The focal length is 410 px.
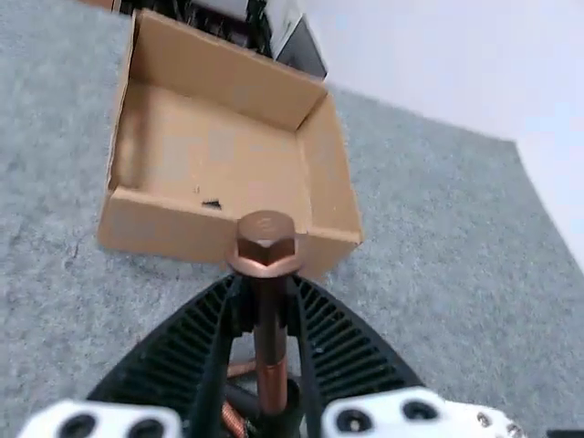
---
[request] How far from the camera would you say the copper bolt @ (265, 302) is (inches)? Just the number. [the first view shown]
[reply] 4.7
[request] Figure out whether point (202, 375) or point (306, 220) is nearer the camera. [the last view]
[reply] point (202, 375)
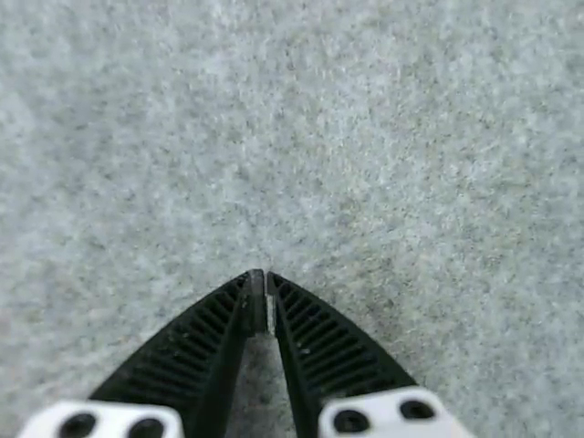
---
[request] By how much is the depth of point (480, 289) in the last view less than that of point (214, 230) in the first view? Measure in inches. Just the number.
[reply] 5.9
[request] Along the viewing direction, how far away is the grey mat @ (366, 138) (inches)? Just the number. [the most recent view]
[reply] 4.4
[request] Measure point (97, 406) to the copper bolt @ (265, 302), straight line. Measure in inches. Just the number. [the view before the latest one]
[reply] 2.1
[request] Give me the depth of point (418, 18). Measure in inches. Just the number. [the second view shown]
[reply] 4.4
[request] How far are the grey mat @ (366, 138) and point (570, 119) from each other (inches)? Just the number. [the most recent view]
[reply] 2.6
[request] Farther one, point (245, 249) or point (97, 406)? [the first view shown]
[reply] point (245, 249)
